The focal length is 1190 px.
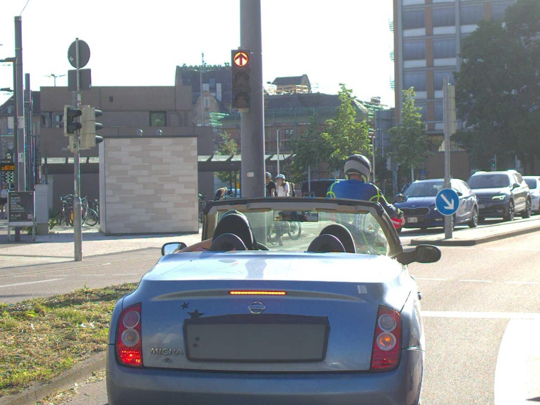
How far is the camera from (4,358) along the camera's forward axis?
932cm

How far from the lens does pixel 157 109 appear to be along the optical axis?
72.5m

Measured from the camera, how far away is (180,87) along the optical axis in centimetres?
7267

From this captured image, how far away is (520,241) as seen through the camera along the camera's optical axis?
89.4 feet

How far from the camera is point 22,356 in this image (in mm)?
9280

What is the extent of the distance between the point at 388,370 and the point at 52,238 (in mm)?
25716

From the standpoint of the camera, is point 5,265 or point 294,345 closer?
point 294,345

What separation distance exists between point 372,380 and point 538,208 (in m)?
35.9

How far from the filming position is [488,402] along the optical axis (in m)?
8.24

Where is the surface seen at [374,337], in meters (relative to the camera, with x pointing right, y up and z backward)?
(0.51, -0.66, -5.81)

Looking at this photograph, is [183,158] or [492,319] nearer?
[492,319]

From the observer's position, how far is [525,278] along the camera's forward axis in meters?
18.1

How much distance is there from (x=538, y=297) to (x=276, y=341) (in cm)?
1005

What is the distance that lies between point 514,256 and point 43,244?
11.7 metres

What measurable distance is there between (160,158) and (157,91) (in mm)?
38308

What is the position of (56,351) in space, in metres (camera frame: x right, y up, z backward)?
(-1.75, -1.22, -9.79)

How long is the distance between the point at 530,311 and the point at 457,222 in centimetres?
1814

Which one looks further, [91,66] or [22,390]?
[91,66]

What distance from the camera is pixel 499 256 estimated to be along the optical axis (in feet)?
75.1

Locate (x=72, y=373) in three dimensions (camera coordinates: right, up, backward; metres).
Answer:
(-1.44, -1.24, -8.71)

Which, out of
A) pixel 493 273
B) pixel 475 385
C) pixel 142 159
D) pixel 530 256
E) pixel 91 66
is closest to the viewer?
pixel 475 385

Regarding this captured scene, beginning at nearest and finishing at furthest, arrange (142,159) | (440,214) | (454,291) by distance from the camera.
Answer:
(454,291), (440,214), (142,159)

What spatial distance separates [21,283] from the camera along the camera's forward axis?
19.1 meters
